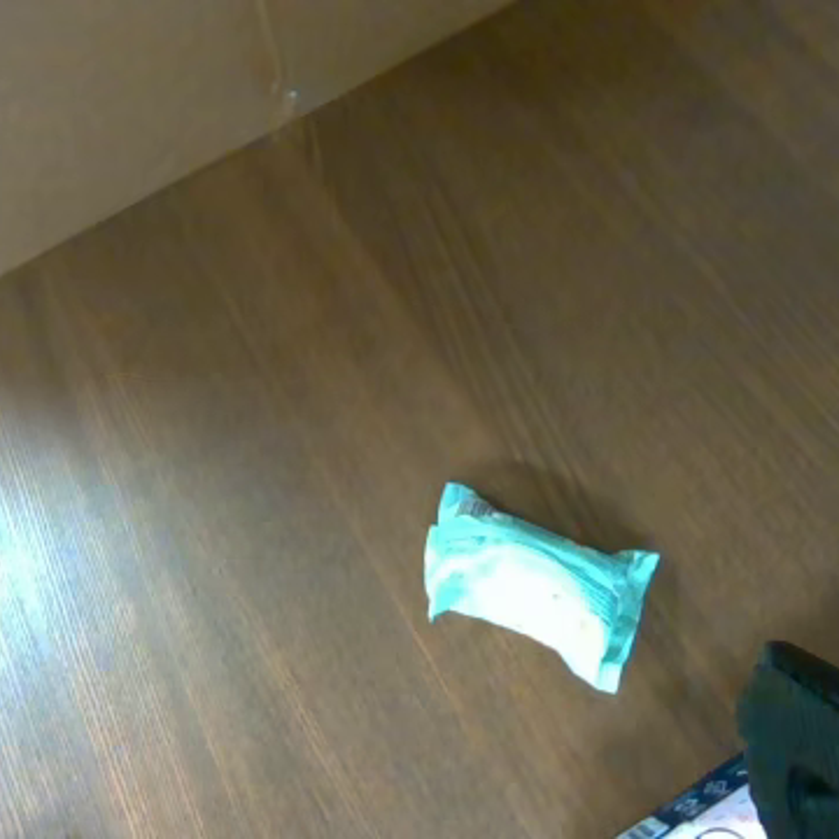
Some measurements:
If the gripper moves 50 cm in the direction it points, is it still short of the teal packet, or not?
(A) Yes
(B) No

B

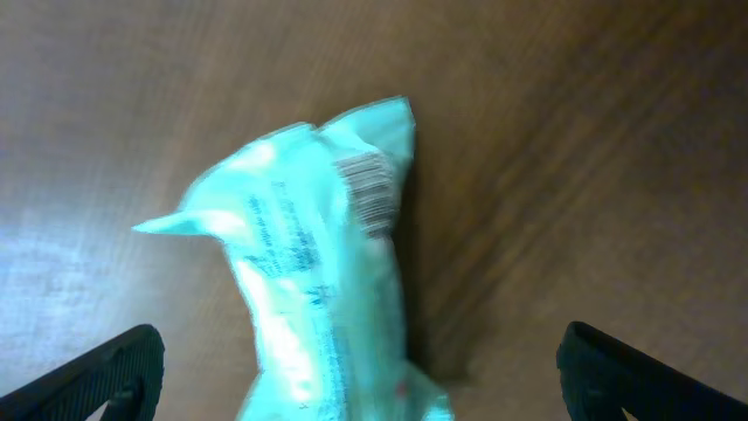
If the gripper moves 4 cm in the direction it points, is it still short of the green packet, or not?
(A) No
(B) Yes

A

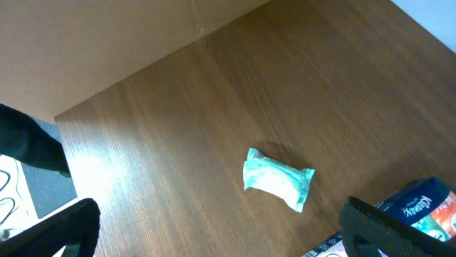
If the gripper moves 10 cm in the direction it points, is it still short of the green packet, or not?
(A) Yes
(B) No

A

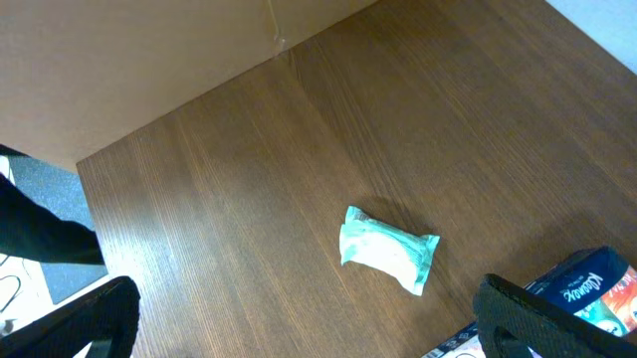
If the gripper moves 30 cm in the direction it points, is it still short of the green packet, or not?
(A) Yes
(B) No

B

